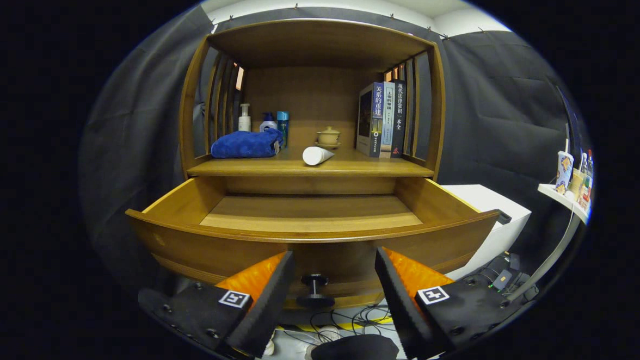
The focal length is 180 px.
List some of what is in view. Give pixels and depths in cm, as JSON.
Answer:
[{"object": "white box", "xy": [473, 196], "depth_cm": 54.5}, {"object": "wooden drawer", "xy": [188, 198], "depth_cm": 29.9}, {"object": "white tube", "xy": [317, 155], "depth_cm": 34.7}, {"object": "folded blue cloth", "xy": [246, 144], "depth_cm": 41.7}, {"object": "countertop stand bottles", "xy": [264, 122], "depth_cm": 58.7}]

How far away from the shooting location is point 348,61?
51.1cm

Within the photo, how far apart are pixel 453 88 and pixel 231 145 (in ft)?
4.91

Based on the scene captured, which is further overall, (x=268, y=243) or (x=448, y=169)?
(x=448, y=169)

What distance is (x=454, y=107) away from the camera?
3.142 feet

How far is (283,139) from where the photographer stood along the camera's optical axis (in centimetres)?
58.8

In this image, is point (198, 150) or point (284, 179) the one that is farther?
point (198, 150)

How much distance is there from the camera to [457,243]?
0.17 metres

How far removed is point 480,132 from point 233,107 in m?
1.44

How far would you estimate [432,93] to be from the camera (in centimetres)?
31.9

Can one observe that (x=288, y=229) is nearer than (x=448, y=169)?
Yes

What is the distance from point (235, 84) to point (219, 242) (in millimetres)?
598

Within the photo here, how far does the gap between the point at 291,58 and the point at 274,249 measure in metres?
0.67

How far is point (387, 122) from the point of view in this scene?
1.509ft

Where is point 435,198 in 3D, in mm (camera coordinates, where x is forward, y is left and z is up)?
(318, -243, -45)

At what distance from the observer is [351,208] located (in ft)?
1.45

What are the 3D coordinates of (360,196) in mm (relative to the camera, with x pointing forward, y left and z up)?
(506, -117, -55)

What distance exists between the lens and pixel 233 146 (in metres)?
0.42
